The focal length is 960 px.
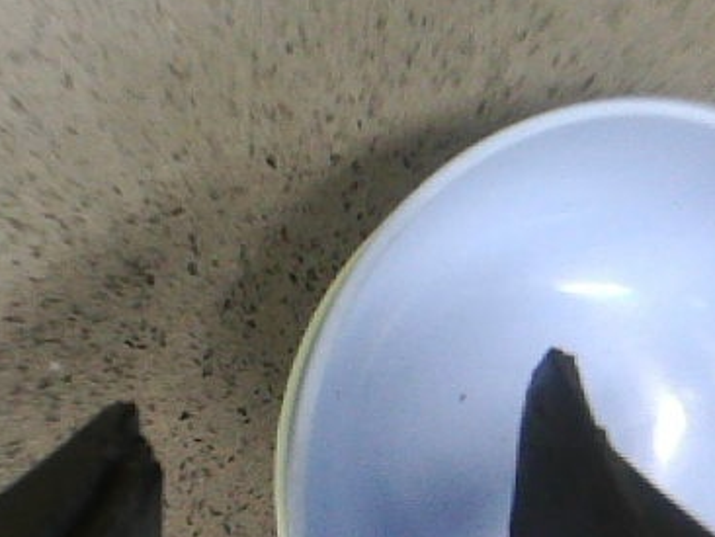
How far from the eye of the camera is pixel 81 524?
0.084 meters

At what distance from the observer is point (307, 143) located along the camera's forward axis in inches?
9.26

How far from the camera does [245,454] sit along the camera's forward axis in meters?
0.224

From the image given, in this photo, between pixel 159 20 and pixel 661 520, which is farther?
pixel 159 20

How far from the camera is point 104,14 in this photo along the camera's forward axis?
0.766 ft

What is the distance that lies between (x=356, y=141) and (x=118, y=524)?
0.156m

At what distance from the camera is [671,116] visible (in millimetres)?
177

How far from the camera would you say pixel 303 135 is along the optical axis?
23.5cm

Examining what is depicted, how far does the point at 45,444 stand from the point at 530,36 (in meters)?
0.154

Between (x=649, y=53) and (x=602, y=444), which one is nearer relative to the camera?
(x=602, y=444)

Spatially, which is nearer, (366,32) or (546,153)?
(546,153)

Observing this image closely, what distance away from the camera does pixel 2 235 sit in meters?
0.224

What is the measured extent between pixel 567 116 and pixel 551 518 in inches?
3.64

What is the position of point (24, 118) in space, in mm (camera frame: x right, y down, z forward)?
(-79, -36, 228)

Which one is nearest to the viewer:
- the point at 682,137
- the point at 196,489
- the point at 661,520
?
the point at 661,520

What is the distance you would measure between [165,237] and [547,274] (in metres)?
0.091

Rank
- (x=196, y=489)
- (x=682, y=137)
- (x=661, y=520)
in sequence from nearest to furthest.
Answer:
(x=661, y=520) → (x=682, y=137) → (x=196, y=489)

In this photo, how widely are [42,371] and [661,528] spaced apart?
167mm

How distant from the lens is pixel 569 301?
0.752ft

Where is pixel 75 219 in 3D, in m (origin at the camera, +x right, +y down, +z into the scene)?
(-0.066, -0.011, 0.227)

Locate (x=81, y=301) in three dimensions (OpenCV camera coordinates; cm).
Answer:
(-6.4, 0.8, 22.4)

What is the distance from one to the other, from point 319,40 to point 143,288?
7.5 cm

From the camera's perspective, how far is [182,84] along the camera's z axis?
0.234 meters
